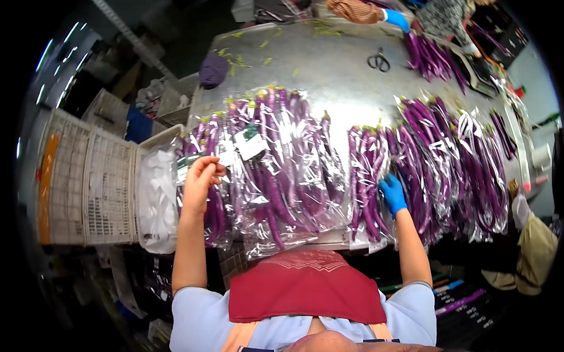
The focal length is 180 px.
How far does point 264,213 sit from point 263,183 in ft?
0.24

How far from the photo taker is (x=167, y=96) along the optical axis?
54.81 inches

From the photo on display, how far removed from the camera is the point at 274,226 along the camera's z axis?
0.41m

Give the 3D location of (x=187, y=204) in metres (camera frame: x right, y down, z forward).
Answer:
(-0.190, 0.054, 0.291)

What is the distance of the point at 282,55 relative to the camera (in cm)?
65.5

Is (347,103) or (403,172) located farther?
(347,103)

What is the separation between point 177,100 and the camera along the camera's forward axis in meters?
1.51

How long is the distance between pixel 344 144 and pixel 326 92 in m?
0.21

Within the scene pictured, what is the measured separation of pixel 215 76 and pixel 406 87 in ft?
2.66

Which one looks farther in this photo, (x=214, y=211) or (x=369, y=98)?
(x=369, y=98)

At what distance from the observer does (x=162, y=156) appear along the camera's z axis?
0.70 metres

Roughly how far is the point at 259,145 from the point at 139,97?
1916 mm

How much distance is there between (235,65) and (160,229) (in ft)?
2.64

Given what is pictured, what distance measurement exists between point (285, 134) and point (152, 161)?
0.75 m

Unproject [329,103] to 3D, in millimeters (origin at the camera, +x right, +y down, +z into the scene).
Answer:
(137, -254, 588)

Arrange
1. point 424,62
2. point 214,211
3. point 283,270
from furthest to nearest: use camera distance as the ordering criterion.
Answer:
point 424,62
point 214,211
point 283,270

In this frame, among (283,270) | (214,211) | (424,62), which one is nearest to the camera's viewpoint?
(283,270)

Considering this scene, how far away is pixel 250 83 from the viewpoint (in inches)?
26.34

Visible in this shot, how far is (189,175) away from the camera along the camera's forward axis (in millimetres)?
307

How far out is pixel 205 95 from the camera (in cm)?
67.6

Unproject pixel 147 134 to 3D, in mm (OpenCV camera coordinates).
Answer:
(-1140, -325, 1069)

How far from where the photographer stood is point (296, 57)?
0.64m
